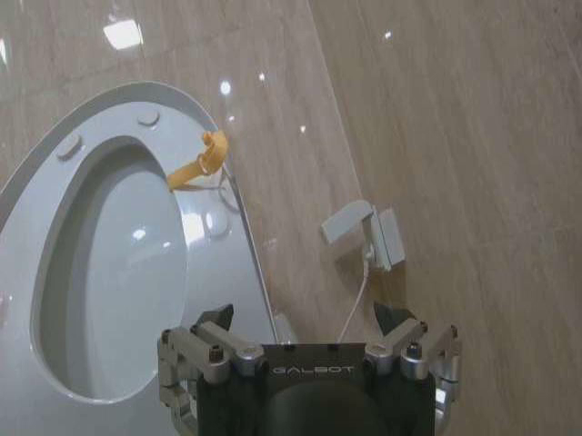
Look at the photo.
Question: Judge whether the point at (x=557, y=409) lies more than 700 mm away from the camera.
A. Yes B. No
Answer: B

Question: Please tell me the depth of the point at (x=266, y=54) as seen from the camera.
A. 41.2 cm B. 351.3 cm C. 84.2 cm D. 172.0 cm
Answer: C

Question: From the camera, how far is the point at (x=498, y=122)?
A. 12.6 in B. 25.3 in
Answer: A

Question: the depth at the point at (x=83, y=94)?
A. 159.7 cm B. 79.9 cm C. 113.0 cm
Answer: B

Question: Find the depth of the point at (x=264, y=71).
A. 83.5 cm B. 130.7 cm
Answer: A

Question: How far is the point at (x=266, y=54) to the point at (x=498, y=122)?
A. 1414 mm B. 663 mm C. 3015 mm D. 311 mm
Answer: B

